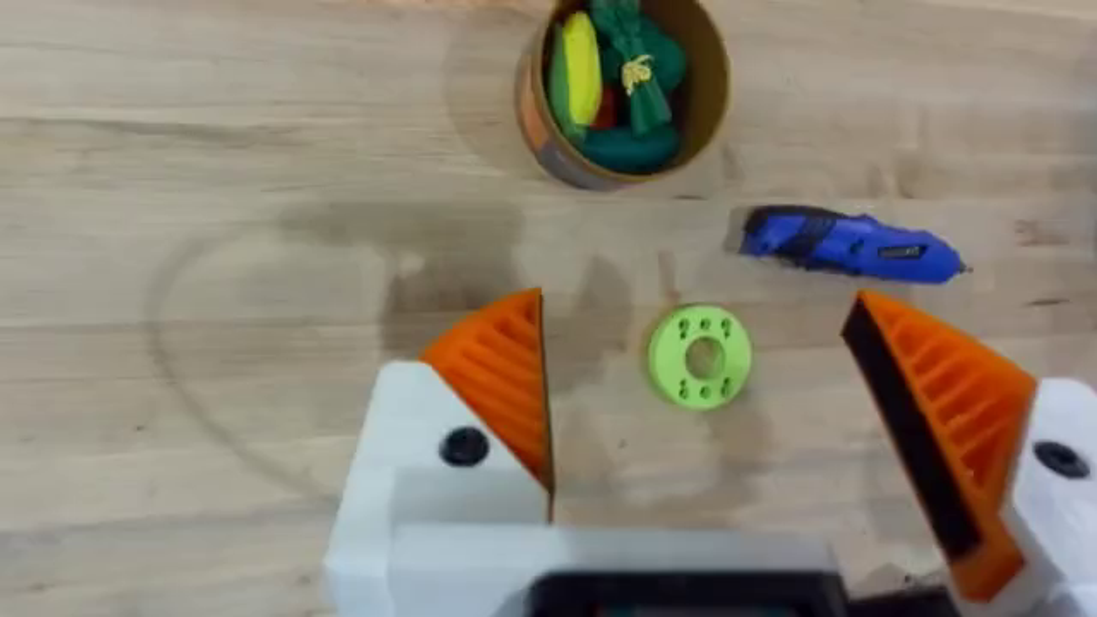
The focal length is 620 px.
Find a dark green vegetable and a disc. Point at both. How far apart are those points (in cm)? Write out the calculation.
Dark green vegetable: pixel (643, 89), depth ≈ 42.3 cm
Disc: pixel (701, 357), depth ≈ 54.0 cm
Offset across the image ≈ 20.1 cm
Depth offset = 54.0 − 42.3 = 11.7 cm
Total distance = √(offset across the image² + depth offset²) = √(20.1² + 11.7²) = 23.3 cm
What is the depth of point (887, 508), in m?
0.605
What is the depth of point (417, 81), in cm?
47.5
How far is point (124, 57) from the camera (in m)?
0.425
